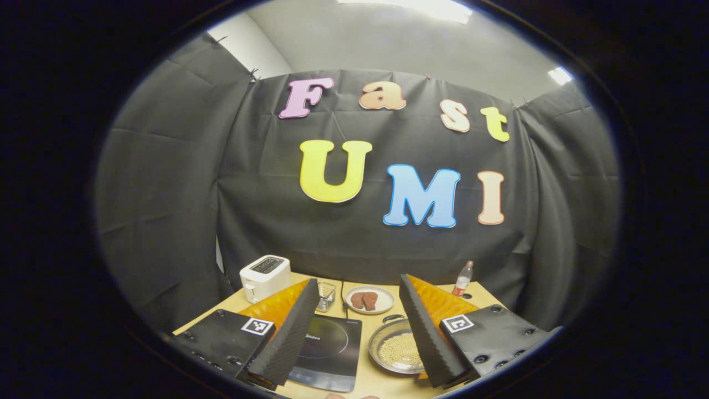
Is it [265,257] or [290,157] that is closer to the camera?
[265,257]

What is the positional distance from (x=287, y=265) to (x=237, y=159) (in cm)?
70.5

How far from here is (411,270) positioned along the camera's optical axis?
828 millimetres

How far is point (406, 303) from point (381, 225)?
704 mm

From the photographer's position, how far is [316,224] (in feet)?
2.726

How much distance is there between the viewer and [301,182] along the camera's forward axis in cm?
82.1

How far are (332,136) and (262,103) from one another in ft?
1.836

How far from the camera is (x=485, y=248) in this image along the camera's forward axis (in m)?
0.787

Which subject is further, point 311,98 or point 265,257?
point 311,98

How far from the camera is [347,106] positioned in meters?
0.816

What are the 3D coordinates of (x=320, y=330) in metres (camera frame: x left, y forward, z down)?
(0.108, 0.418, 0.465)

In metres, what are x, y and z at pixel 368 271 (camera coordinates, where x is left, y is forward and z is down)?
(-0.072, 0.843, 0.402)

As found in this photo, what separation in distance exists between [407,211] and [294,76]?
3.823 feet

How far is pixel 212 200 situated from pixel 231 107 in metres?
0.663

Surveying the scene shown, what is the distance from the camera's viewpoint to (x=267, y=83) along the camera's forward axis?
32.46 inches

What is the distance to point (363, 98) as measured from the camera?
0.816m

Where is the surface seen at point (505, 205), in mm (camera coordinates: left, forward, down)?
(-893, 760, 22)

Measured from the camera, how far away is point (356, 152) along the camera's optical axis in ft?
2.657

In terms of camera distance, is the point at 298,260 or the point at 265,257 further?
the point at 298,260

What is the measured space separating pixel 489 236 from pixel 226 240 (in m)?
1.569

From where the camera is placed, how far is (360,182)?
80.8cm
